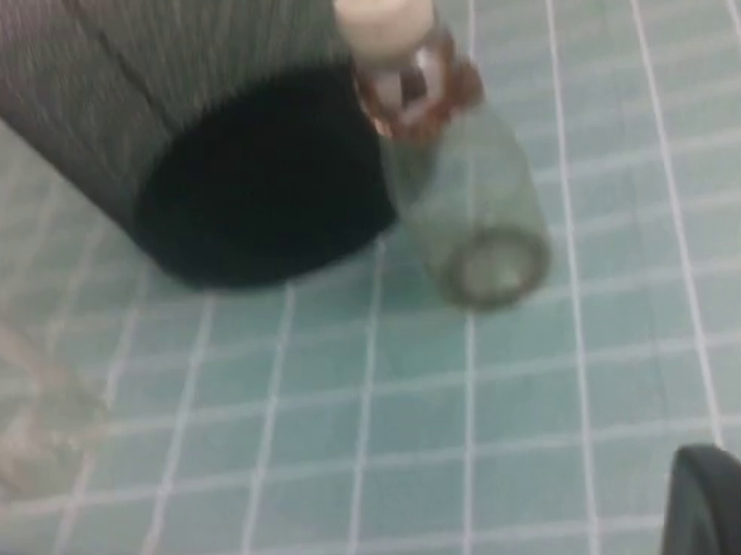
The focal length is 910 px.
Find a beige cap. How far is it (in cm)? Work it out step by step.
Pixel: (383, 3)
Endpoints: (336, 12), (433, 12)
Apparent span = 433 - 336 = 97 px
True span: about 3.4 cm
Depth = focal length * true span / apparent span = 910 * 3.4 / 97 = 31.9 cm
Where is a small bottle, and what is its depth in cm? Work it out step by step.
Pixel: (455, 167)
Endpoints: (384, 161), (488, 109)
Apparent span = sqrt((488 - 384)^2 + (161 - 109)^2) = 116 px
True span: about 4.6 cm
Depth = focal length * true span / apparent span = 910 * 4.6 / 116 = 36.1 cm
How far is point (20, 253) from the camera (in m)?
0.595
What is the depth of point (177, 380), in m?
0.474
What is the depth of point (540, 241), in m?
0.419
